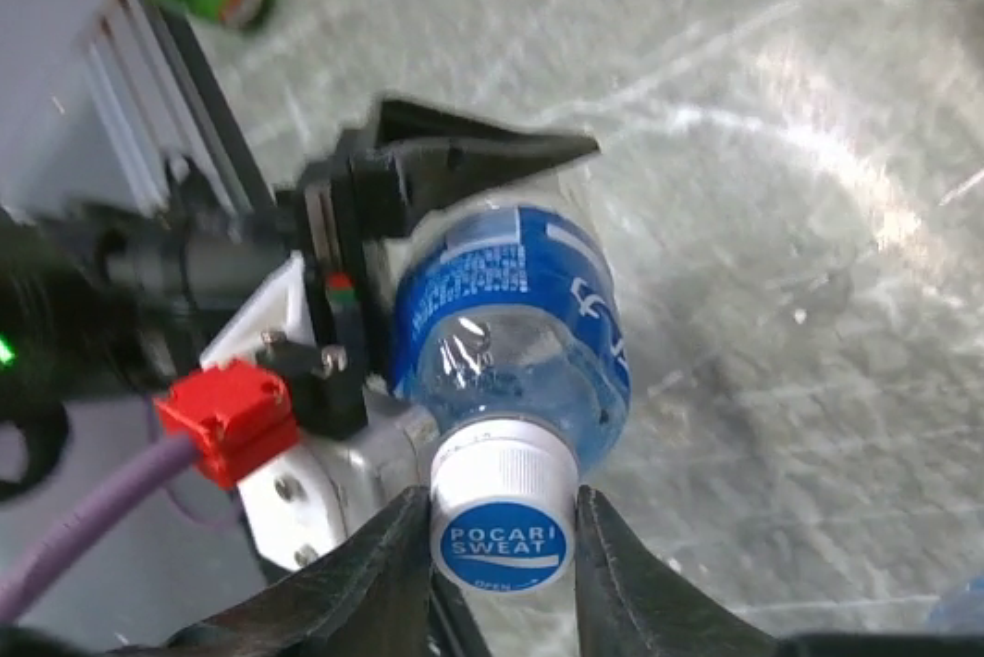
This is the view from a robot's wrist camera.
Suppose the image is rotated 180 degrees. Which of the cap at [504, 474] or the bottle at [507, 326] would end up nearer the top edge?
Options: the bottle | the cap
the cap
After applying np.flipud to the image, which would appear higher, the cap at [504, 474] or the bottle at [507, 326]?
Options: the bottle | the cap
the cap
